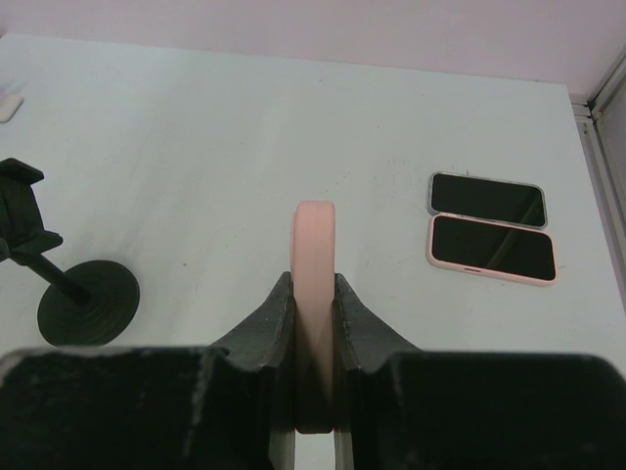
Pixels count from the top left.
Operator: Would you say point (x=333, y=344) is behind point (x=236, y=261), depth-wise, from the camera's view?
Robot: Nope
Operator: How far does the pink-cased phone at (x=314, y=235) lie from the point of view of this shot in meters? Leave out the unit.
Robot: 0.114
Operator: Range to point (x=560, y=238) in meters? Leave out the unit.
Robot: 0.485
Operator: Estimate how far point (x=560, y=238) lies from the pink-cased phone at (x=314, y=235) in the physical scene. Measure in meters. Leave out the unit.
Robot: 0.484
